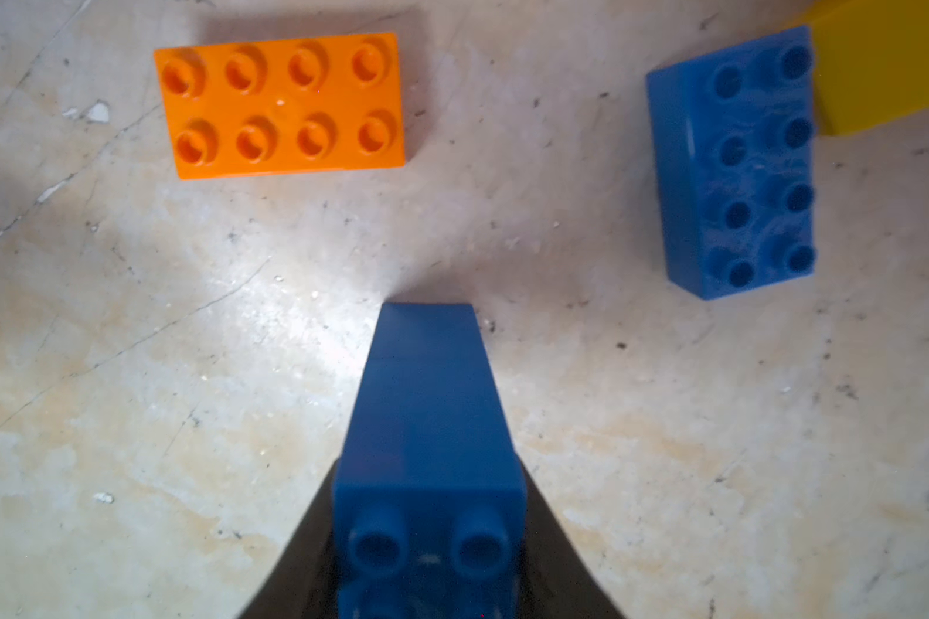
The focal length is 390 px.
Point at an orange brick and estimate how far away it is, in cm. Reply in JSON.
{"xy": [279, 106], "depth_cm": 10.9}
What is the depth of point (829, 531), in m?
0.165
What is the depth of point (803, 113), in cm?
10.6
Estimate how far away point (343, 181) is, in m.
0.132
